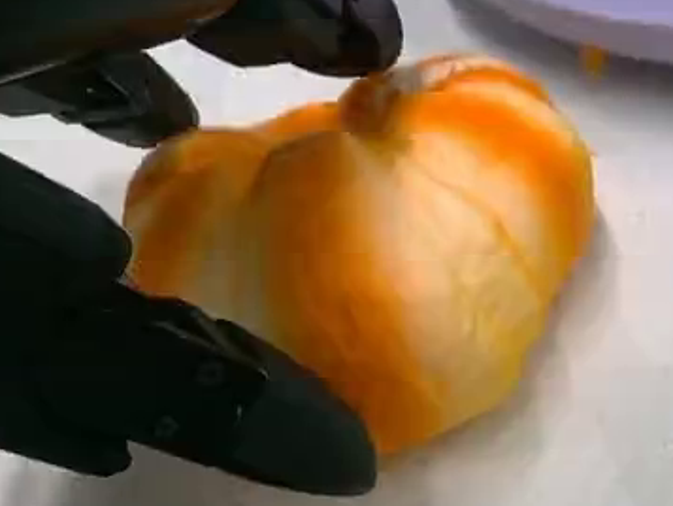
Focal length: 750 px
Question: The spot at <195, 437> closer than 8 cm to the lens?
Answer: No

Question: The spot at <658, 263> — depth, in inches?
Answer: It's 6.6 in away.

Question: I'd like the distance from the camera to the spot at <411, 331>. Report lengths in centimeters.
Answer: Somewhere near 12.7 cm.

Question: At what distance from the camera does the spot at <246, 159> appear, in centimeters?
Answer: 14.5 cm or so.

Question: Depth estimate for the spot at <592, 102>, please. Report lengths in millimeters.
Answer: Looks like 203 mm.

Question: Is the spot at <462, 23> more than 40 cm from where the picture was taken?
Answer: No

